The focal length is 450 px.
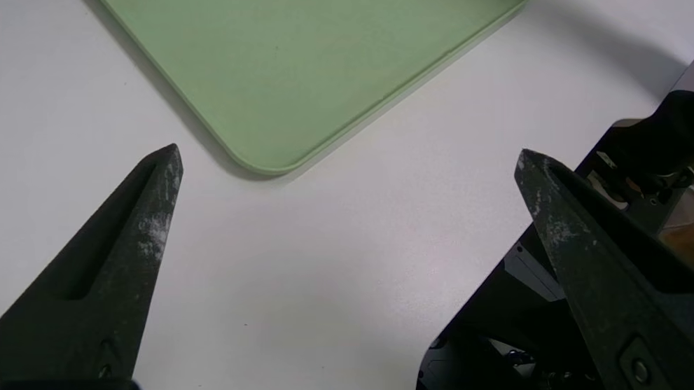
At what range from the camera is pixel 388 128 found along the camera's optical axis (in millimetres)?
349

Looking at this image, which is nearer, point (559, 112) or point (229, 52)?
point (229, 52)

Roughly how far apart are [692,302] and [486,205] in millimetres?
280

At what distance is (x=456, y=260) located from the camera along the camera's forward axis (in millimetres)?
327

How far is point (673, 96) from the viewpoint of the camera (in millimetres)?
517

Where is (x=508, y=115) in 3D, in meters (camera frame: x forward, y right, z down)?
(0.398, 0.139, -0.069)

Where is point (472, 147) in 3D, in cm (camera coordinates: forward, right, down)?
(37.1, 10.1, -3.9)

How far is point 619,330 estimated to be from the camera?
0.09m

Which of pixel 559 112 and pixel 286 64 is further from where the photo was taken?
pixel 559 112

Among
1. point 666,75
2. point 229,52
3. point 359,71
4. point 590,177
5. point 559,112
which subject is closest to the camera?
point 229,52

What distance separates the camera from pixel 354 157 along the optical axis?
0.33m

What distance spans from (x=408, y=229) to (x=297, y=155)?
0.09 metres

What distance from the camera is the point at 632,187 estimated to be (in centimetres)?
58.1

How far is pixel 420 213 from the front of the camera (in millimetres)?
331

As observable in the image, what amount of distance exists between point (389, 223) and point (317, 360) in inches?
4.09

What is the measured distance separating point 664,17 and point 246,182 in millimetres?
547

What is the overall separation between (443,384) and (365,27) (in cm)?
31.8

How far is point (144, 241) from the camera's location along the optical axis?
0.09 m

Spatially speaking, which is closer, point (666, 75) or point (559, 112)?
point (559, 112)

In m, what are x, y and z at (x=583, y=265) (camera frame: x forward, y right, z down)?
(0.098, 0.049, 0.015)

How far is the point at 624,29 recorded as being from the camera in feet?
1.68

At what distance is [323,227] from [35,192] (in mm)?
174

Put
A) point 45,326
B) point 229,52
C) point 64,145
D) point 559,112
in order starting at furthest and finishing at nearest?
point 559,112, point 229,52, point 64,145, point 45,326
